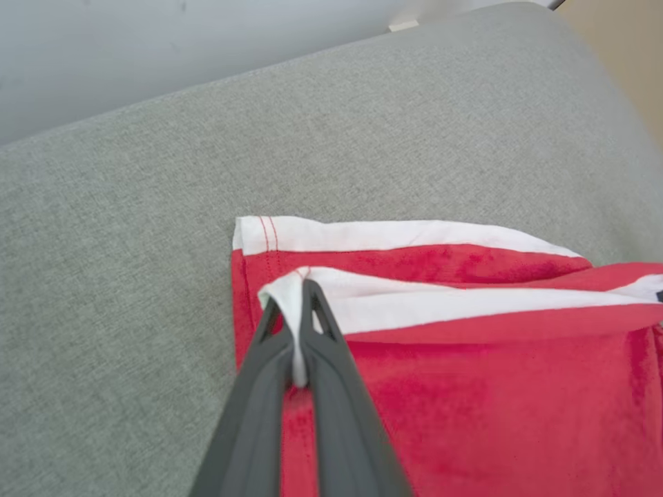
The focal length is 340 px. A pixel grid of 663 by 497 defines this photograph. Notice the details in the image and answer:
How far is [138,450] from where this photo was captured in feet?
0.413

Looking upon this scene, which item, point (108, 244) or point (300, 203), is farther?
point (300, 203)

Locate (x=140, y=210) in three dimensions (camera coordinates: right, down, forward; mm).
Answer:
(-94, -19, 158)

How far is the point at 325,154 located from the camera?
21.2cm

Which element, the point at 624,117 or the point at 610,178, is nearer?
the point at 610,178

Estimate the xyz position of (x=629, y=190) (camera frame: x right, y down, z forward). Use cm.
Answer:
(27.5, -5.4, 33.8)

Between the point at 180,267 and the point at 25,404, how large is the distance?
0.262ft

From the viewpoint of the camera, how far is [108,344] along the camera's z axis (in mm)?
133

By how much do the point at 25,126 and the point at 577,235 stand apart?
0.464 m

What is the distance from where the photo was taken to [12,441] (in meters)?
0.110

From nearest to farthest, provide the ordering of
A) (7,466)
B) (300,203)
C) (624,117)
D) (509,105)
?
(7,466) → (300,203) → (509,105) → (624,117)

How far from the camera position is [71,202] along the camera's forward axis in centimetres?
14.0

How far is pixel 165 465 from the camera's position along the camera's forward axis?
0.421 ft

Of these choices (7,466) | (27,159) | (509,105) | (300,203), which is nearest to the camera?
(7,466)

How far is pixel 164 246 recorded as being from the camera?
0.158m

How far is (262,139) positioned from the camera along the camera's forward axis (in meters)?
0.190

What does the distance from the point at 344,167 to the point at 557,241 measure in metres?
0.167

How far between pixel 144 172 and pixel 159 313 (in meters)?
0.071

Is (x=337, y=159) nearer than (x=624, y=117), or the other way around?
(x=337, y=159)

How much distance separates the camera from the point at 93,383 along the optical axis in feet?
0.414

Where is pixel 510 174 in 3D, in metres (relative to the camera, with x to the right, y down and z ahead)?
(0.135, -0.057, 0.274)

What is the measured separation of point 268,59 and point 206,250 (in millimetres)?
275

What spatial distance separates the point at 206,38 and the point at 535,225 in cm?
30.8
